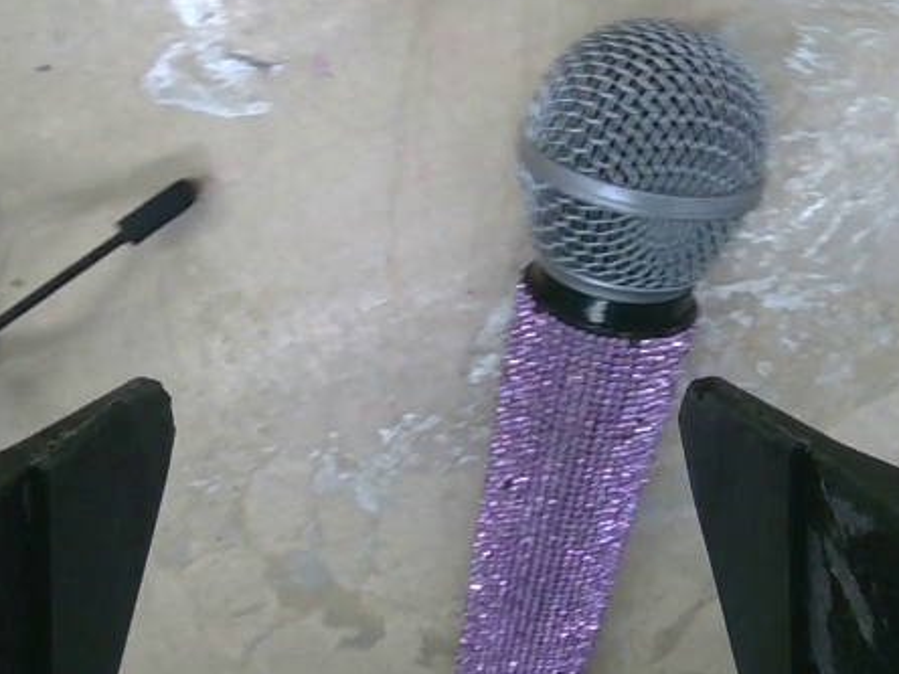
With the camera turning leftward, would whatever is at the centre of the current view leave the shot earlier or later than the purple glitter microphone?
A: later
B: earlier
A
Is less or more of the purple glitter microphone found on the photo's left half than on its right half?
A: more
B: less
B
